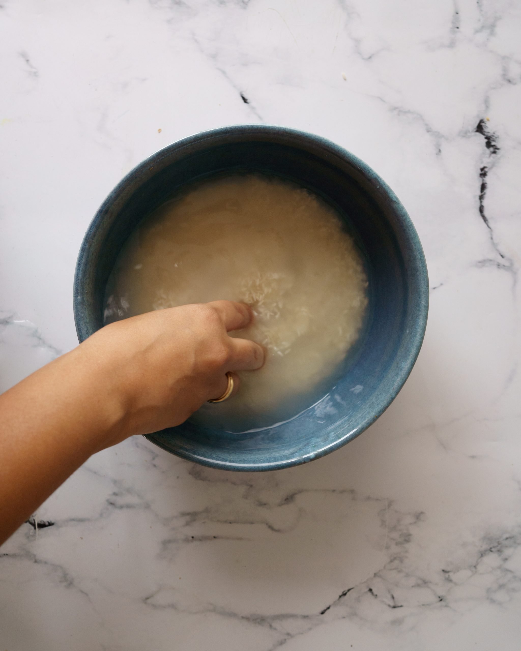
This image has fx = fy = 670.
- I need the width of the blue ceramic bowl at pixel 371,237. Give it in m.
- Approx. 0.241 meters
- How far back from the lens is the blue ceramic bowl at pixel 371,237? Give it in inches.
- Approx. 19.7 inches
